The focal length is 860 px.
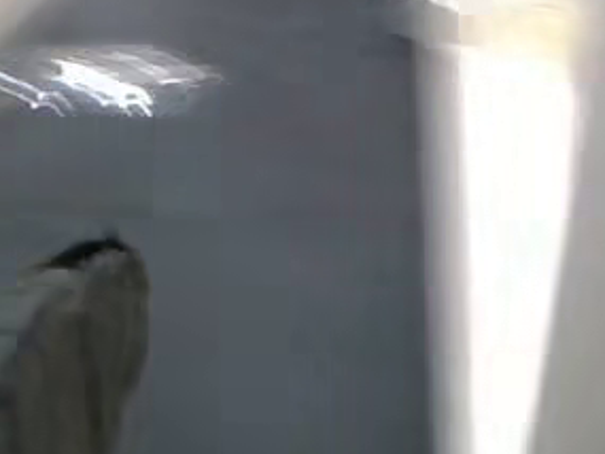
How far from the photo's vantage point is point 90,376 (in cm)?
8.5

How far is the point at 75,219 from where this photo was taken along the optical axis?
43.3 cm

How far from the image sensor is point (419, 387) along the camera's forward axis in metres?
0.329

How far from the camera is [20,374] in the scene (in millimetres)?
75

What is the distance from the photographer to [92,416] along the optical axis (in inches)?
3.33

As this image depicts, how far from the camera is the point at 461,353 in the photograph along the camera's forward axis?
34.3 cm

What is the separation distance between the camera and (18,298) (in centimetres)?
8.4
